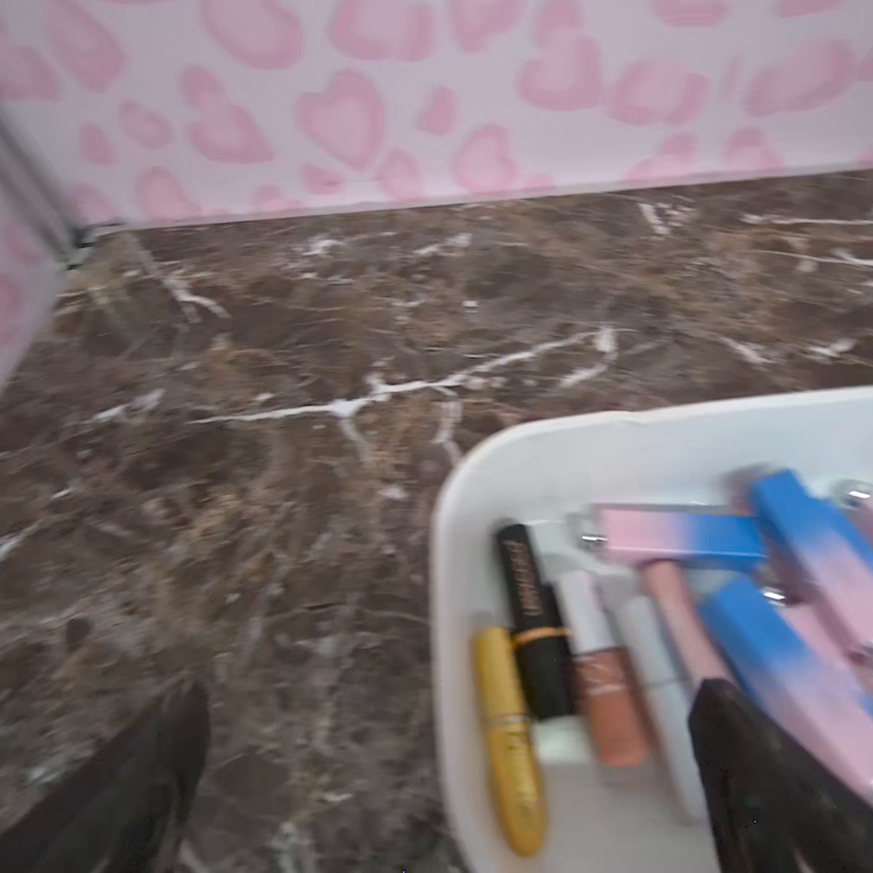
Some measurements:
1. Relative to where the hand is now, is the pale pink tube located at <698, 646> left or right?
right
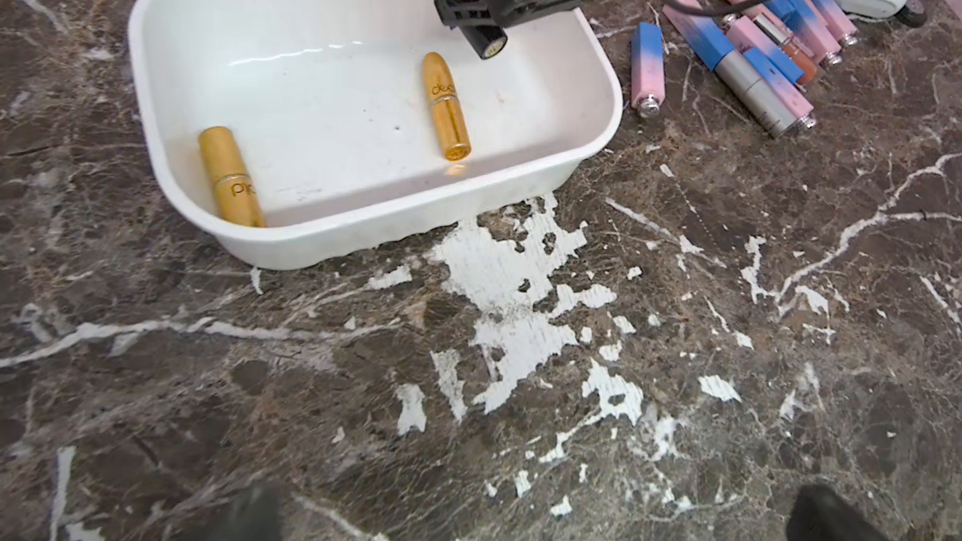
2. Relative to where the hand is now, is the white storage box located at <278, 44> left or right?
left
